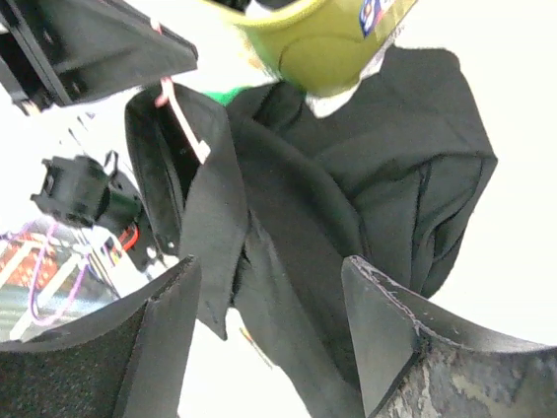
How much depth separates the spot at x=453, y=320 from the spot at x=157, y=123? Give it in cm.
22.1 centimetres.
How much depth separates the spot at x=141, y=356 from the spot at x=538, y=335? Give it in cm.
25.1 centimetres.
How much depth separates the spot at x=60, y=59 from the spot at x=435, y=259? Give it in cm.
15.0 centimetres.
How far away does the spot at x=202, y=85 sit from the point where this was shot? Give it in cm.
62.9 centimetres.
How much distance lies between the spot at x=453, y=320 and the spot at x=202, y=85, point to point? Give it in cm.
61.2 centimetres.
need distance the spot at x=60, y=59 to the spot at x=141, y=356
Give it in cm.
20.1 centimetres.
